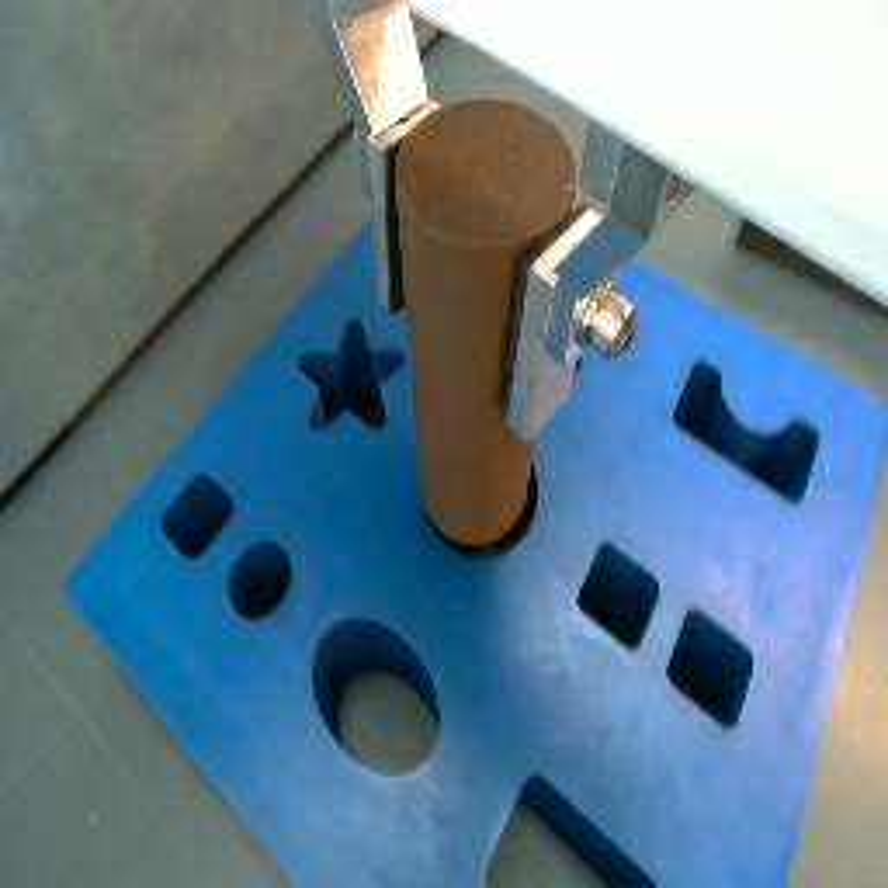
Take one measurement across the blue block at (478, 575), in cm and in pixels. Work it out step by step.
Real size ≈ 26.0 cm
Opposite edges: (105, 533), (846, 618)
Size in pixels = √((846 - 105)² + (618 - 533)²) = 746 px
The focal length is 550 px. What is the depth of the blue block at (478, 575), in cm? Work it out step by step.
Depth = focal length × real size / size in pixels = 550 × 26.0 / 746 = 19.2 cm
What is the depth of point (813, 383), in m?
0.22
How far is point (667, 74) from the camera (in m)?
0.07
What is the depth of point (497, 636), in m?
0.18
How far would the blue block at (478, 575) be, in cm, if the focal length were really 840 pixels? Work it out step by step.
Depth = focal length × real size / size in pixels = 840 × 26.0 / 746 = 29.3 cm
